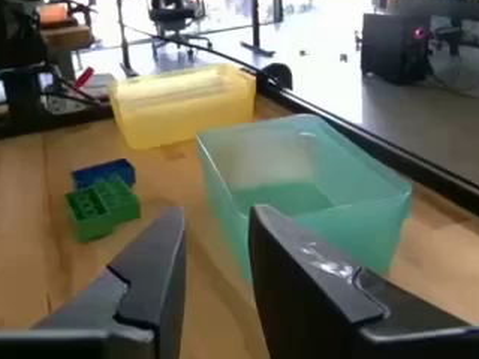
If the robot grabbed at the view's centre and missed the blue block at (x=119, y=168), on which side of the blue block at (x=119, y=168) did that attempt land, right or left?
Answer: right
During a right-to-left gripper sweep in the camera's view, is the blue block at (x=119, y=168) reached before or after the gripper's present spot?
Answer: after
